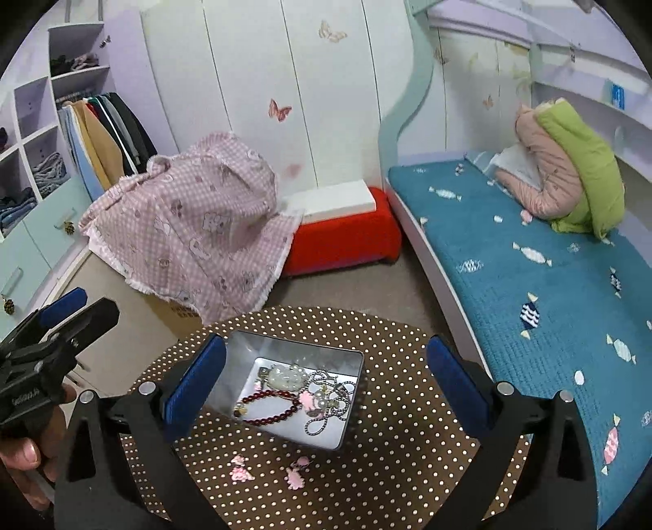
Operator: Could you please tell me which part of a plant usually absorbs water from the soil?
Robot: The roots usually absorb water from the soil.
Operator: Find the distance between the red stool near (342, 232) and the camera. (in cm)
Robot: Approximately 121.2 cm.
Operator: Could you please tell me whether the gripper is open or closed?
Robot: The gripper is open.
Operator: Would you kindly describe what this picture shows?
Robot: A bedroom is shown with a bed, an open wardrobe of clothes, a pink cloth draped over something, a red seat, and a polka-dot table holding a tin of jewellery between gripper jaws.
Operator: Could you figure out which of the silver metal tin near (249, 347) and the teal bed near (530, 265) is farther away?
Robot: The teal bed.
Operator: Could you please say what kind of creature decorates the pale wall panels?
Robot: Butterflies
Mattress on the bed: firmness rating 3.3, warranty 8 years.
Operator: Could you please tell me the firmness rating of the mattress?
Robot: The mattress has a firmness rating of 3.3.
